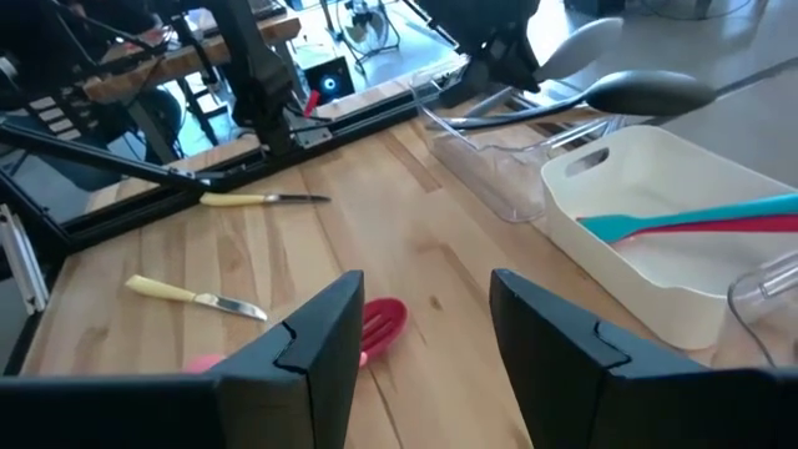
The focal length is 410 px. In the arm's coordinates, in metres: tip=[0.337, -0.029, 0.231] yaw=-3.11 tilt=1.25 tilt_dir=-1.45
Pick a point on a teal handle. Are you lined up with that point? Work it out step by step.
Teal handle: at (779, 205)
Going straight down, the gripper lands: below the image
Error right in the image ≈ 0.245 m
Error up in the image ≈ 0.174 m
Image right, in the arm's axes = (cos(yaw), sin(yaw)) = (cos(-3.11), sin(-3.11)) = (-1.000, -0.032)
Image up, in the arm's axes = (-sin(yaw), cos(yaw)) = (0.032, -1.000)
Move = error right × image right + error up × image up = 0.245 × (-1.000, -0.032) + 0.174 × (0.032, -1.000) = (-0.239, -0.182) m
Target = tip + move = (0.337, -0.029) + (-0.239, -0.182) = (0.098, -0.211) m
Length of the move = √((-0.239)² + (-0.182)²) = 0.300 m
Lined up (within 0.02 m)? 0.300 ≥ 0.02, so no
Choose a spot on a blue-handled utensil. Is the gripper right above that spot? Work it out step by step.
Blue-handled utensil: at (611, 228)
Going straight down, the gripper lands: below the image
Error right in the image ≈ 0.145 m
Error up in the image ≈ 0.226 m
Image right, in the arm's axes = (cos(yaw), sin(yaw)) = (cos(-3.11), sin(-3.11)) = (-1.000, -0.032)
Image up, in the arm's axes = (-sin(yaw), cos(yaw)) = (0.032, -1.000)
Move = error right × image right + error up × image up = 0.145 × (-1.000, -0.032) + 0.226 × (0.032, -1.000) = (-0.138, -0.231) m
Target = tip + move = (0.337, -0.029) + (-0.138, -0.231) = (0.199, -0.260) m
Length of the move = √((-0.138)² + (-0.231)²) = 0.269 m
Lined up (within 0.02 m)? 0.269 ≥ 0.02, so no
